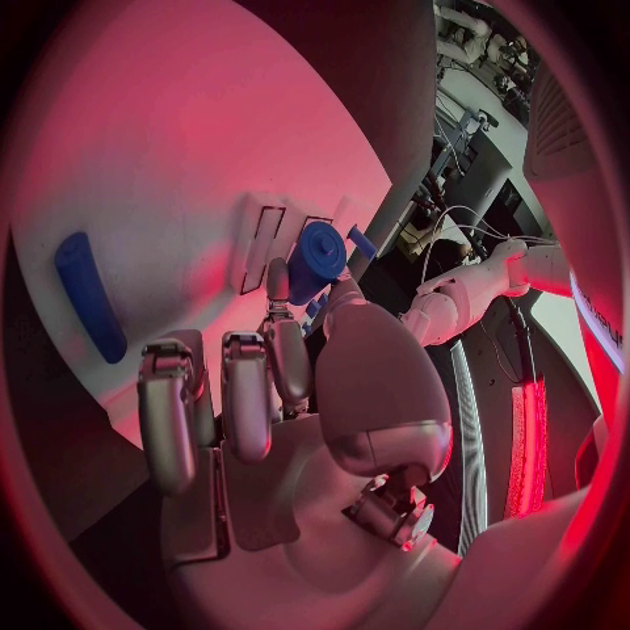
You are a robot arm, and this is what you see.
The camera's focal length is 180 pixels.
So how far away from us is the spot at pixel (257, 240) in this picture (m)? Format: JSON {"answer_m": 0.101}
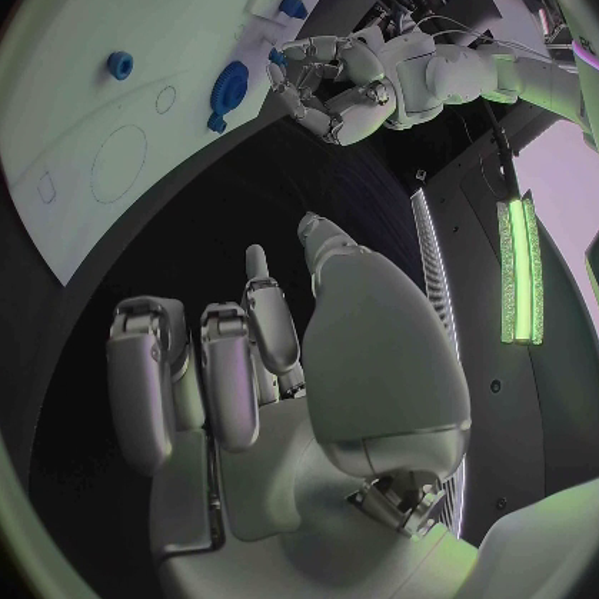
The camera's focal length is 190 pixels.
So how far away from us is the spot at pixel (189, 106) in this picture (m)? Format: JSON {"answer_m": 0.147}
